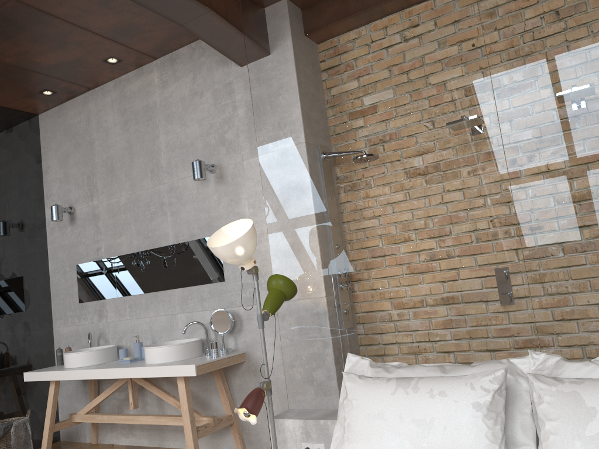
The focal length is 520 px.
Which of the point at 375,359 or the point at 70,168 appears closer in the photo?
the point at 375,359

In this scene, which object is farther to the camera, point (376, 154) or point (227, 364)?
point (227, 364)

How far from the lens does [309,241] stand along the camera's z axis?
3.01 m

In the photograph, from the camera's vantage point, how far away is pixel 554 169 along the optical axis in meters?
2.36

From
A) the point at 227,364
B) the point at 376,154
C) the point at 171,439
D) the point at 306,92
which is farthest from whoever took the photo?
the point at 171,439

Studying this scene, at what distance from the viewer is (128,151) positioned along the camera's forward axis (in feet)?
15.7

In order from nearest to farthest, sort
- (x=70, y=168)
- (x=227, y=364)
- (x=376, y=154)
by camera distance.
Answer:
(x=376, y=154) → (x=227, y=364) → (x=70, y=168)

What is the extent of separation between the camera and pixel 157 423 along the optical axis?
4.07 metres

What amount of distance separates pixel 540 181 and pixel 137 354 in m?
3.40

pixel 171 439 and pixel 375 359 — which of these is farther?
pixel 171 439

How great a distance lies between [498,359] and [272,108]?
189 centimetres

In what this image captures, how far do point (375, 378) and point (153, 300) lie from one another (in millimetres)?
2776

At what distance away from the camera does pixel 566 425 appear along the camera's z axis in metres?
1.78

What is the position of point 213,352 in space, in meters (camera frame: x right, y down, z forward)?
(-0.62, 0.93, 3.77)

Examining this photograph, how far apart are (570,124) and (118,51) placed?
3597 millimetres

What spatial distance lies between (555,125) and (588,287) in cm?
74

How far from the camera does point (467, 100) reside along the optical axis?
257 cm

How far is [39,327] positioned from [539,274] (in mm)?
4669

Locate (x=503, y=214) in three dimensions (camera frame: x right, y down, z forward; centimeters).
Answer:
(97, -5, 247)

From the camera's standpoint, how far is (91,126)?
5.07m

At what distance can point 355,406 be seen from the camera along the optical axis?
221cm

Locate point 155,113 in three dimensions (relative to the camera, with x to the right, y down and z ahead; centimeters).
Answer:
(-128, -99, 461)

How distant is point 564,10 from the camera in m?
2.36
